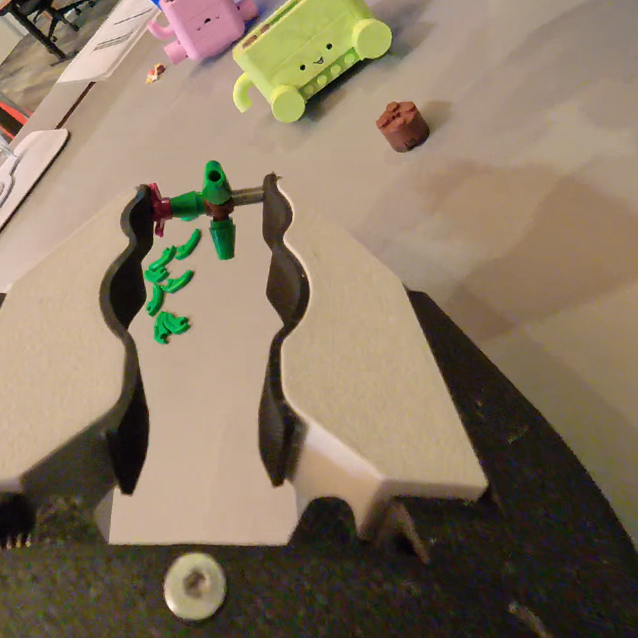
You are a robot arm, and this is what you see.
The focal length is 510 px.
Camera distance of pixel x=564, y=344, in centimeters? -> 15.2 cm
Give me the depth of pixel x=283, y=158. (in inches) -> 9.9 in
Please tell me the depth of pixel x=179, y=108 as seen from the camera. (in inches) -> 13.8 in
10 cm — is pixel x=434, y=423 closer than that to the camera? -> yes
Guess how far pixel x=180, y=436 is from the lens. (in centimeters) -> 20.1 cm
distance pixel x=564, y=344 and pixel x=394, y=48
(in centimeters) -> 17.1 cm
